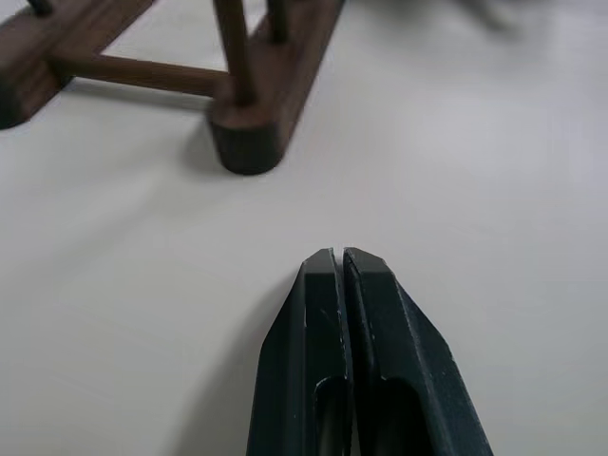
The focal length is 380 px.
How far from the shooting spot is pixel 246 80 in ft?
0.385

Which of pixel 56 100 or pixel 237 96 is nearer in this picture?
pixel 237 96

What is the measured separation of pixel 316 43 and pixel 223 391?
0.452 ft

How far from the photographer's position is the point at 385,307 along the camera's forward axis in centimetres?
6.9

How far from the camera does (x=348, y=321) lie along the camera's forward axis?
75 millimetres

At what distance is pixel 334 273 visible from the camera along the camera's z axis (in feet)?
0.260

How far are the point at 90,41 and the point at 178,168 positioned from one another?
10.1cm

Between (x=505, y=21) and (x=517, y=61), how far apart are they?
35 mm

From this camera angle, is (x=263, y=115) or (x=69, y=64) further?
(x=69, y=64)

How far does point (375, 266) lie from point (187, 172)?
79 mm

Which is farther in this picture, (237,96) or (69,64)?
(69,64)

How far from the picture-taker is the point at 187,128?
143mm

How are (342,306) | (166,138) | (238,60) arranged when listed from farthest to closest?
1. (166,138)
2. (238,60)
3. (342,306)

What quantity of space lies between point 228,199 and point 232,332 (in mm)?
45

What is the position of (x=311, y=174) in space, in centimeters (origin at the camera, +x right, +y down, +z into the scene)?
(0.2, -1.8, 12.8)

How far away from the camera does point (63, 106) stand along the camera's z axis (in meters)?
0.157

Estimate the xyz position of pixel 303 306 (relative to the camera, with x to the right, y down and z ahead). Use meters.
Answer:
(0.000, 0.015, 0.071)

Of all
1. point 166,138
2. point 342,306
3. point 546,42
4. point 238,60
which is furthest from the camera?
point 546,42

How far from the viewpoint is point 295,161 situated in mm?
132

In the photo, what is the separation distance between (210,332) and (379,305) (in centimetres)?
4.8

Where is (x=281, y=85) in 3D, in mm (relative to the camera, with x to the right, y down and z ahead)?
(-8, -50, 130)

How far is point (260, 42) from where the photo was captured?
0.148 meters

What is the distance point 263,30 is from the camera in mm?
153
